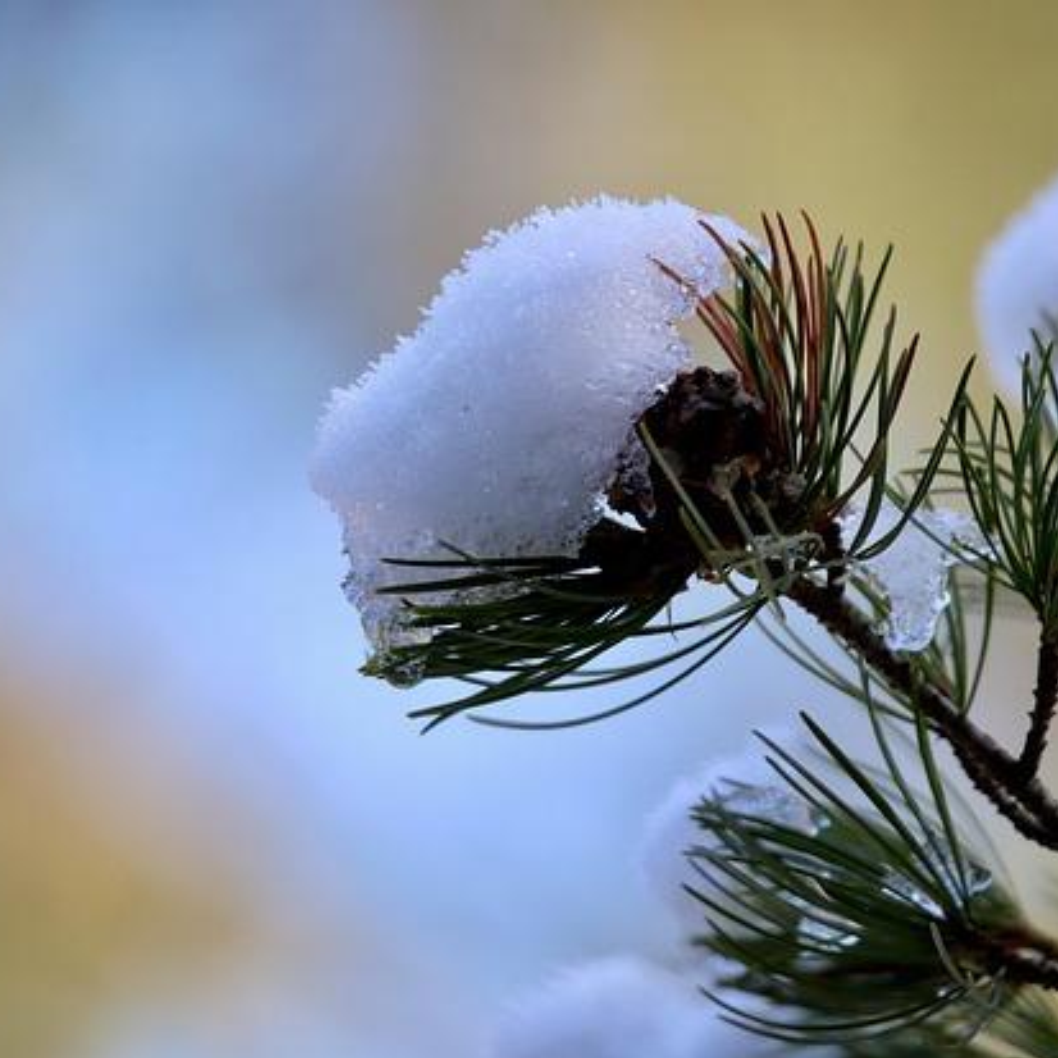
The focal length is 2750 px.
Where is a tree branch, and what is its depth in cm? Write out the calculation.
Pixel: (1043, 703)
Edge pixels: (1028, 777), (1056, 639)
Size in the image = √((1056 − 1028)² + (777 − 639)²) = 141 px
Physical size ≈ 2.8 cm
Depth = focal length × physical size ÷ size in the image = 2750 × 2.8 ÷ 141 = 54.6 cm
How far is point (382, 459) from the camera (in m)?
0.526
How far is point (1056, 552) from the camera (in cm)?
55.8
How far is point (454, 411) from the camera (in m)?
0.524
